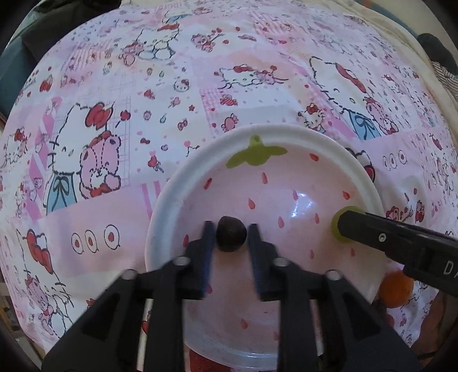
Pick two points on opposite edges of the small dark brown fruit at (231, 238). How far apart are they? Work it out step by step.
Actual size ≈ 2.5 cm
Edges: (231, 216), (231, 252)
Size in pixels = 252 − 216 = 36 px
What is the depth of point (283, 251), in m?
0.129
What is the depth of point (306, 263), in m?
0.126
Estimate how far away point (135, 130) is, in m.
0.133
